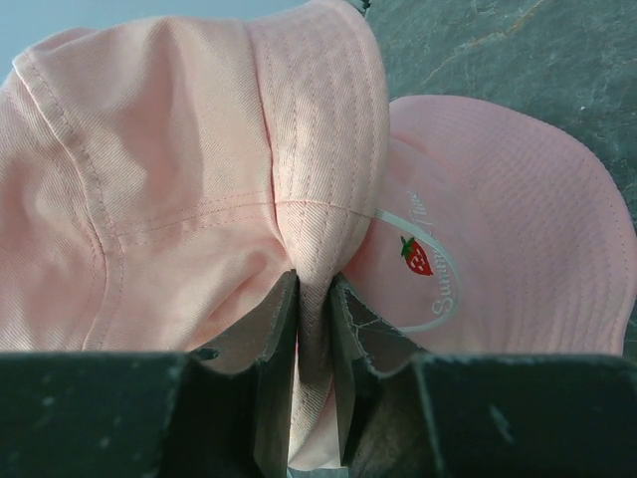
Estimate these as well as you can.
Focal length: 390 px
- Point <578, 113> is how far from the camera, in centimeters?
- It's about 30.1 cm away.
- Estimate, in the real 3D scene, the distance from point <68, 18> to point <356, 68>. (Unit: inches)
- My estimate is 21.9 in.
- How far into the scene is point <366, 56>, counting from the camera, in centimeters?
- Roughly 14.1 cm from the viewpoint.
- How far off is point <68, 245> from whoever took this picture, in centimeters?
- I'd estimate 15.4 cm.
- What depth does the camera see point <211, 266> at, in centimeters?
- 15.3 cm.
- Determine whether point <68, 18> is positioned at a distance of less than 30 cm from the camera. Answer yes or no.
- No
